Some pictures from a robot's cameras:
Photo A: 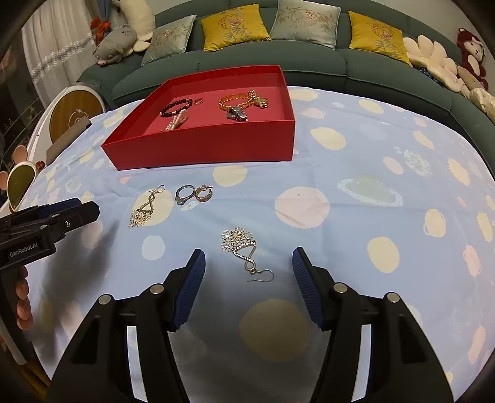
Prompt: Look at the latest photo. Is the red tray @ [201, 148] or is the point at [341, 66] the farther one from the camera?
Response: point at [341, 66]

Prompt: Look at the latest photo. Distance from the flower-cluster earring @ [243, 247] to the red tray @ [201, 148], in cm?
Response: 11.1

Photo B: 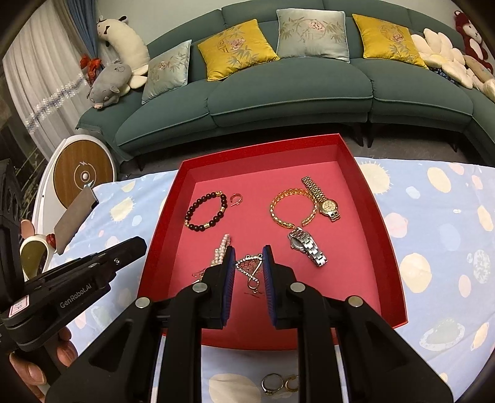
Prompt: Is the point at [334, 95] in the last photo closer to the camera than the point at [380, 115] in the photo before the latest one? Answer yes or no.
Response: no

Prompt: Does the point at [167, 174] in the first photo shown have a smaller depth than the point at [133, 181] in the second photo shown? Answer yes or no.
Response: yes

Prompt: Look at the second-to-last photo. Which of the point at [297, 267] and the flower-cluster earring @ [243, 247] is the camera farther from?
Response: flower-cluster earring @ [243, 247]

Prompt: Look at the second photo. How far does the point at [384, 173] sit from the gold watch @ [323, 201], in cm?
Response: 11.5

